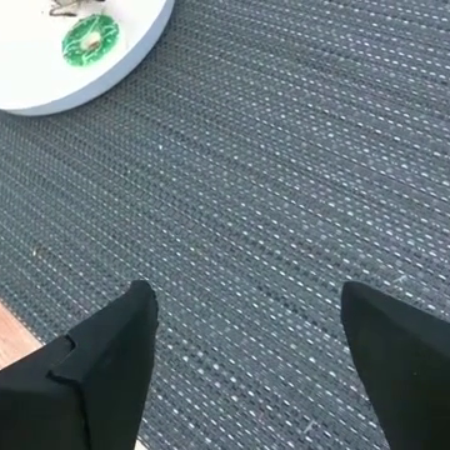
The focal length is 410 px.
The lateral correction needed for the green-iced donut is to the left.
For the arm to point straight at the green-iced donut, its up/down shift in the gripper's own frame is 0.081 metres up.
The approach depth from the fingertips to the green-iced donut is about 0.218 metres.
